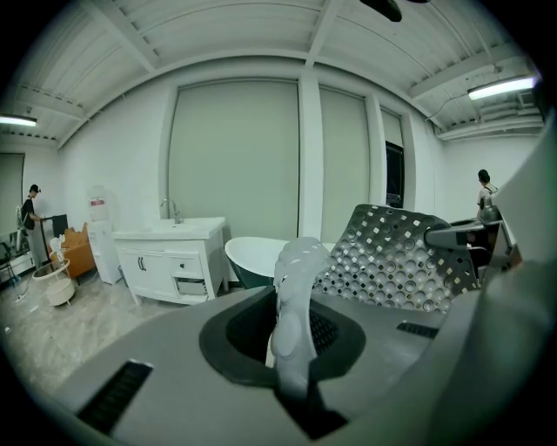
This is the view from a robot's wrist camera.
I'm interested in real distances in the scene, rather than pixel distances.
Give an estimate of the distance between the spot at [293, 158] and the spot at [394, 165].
1.77 meters.
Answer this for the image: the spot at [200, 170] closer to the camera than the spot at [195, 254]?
Nope.
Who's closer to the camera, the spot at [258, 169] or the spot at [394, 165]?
The spot at [258, 169].
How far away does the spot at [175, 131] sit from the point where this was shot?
1.18 meters.
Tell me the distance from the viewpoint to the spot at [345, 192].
1.57 meters.
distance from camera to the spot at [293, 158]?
1.44 meters.
